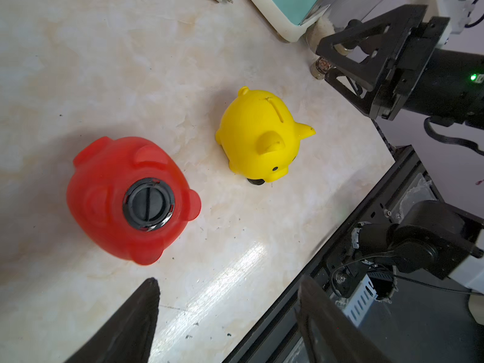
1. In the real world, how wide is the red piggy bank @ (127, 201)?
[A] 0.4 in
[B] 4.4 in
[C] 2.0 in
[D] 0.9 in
[B] 4.4 in
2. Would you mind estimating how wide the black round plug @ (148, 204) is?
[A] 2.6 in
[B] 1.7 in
[B] 1.7 in
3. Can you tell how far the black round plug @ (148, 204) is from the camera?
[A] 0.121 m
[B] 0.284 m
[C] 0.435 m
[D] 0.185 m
[D] 0.185 m
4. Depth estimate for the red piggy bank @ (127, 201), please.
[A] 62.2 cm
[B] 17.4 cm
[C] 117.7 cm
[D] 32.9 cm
[B] 17.4 cm
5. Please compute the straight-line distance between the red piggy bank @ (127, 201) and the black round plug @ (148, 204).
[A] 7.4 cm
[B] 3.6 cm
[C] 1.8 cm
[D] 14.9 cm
[C] 1.8 cm
